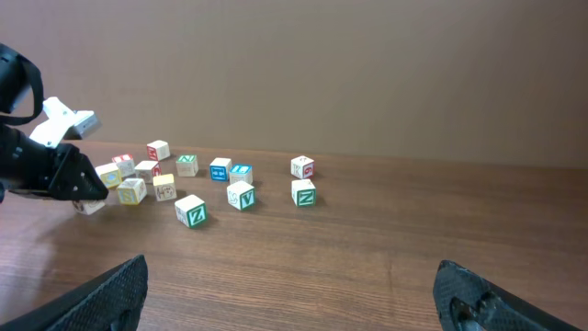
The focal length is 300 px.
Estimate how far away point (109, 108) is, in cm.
65.9
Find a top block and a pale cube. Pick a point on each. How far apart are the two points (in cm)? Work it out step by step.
Top block: pixel (158, 148), depth ~ 59.3 cm
Pale cube: pixel (190, 206), depth ~ 40.5 cm
Offset in the image plane ~ 15.6 cm
Depth offset = 59.3 - 40.5 = 18.8 cm
Straight-line distance = sqrt(offset in the image plane**2 + depth offset**2) = sqrt(15.6**2 + 18.8**2) = 24.4 cm
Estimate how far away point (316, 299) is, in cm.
30.8
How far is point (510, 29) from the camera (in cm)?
49.4
